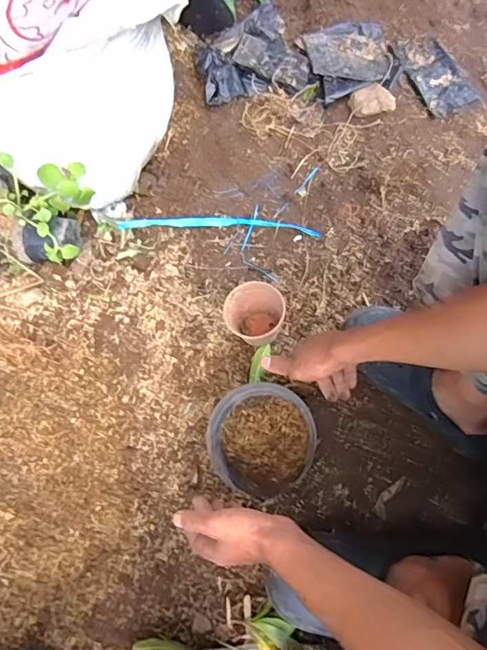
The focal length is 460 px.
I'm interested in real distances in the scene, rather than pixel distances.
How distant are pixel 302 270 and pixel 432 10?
70.0 centimetres

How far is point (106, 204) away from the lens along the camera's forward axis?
34.49 inches

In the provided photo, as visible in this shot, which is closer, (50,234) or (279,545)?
(279,545)

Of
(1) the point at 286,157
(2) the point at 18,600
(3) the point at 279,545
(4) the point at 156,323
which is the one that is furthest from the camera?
(1) the point at 286,157

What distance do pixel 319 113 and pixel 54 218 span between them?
0.565 metres

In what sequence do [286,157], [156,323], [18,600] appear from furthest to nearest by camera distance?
[286,157], [156,323], [18,600]

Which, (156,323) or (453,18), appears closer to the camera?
(156,323)

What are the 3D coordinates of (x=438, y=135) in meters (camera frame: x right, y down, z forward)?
(0.389, -0.379, 0.901)

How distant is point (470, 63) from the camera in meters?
0.951

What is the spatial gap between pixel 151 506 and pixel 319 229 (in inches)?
21.40

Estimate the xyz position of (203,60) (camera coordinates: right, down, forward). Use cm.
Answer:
(-8.2, -54.6, 93.8)

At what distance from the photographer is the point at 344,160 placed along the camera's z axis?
0.906 meters

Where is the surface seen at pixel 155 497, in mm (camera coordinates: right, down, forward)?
(-133, 259, 712)

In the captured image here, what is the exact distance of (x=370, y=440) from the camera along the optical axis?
2.273ft

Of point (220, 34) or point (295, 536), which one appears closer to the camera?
point (295, 536)

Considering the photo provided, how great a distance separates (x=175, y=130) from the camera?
91.1 cm

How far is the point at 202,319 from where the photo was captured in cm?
79.8

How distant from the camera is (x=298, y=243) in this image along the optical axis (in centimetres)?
84.0

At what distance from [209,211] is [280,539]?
613mm

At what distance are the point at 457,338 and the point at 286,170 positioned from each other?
613mm

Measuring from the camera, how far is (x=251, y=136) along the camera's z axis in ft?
3.117

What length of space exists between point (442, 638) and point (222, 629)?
38.4 centimetres

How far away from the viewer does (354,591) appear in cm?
39.7
